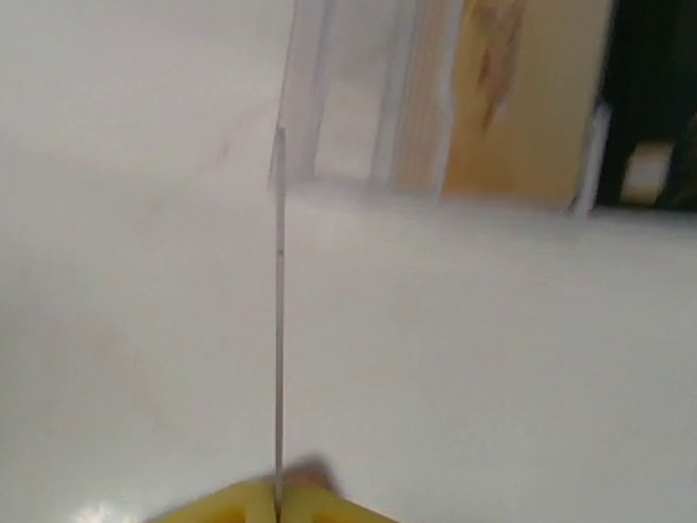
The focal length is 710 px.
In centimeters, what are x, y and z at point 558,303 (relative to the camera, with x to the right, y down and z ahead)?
(6.3, 1.3, 22.1)

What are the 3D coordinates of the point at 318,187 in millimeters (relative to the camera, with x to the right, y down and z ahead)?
(-10, -24, 226)

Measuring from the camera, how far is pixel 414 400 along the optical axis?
22.5cm

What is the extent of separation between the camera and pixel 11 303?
0.772 feet

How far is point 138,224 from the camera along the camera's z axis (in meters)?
0.23

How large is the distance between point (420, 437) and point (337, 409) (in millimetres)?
27

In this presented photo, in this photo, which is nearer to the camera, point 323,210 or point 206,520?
point 206,520

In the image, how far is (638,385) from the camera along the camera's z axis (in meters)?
0.22

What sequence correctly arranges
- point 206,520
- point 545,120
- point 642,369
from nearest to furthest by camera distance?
1. point 206,520
2. point 545,120
3. point 642,369

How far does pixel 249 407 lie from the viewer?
0.23 metres

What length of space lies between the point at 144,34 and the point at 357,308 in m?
0.12

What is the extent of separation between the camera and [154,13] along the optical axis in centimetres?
22.8

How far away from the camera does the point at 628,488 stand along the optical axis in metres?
0.22

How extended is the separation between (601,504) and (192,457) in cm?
12.9

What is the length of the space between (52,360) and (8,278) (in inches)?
1.30

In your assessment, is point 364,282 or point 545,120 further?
point 364,282

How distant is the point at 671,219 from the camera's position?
6.35 inches
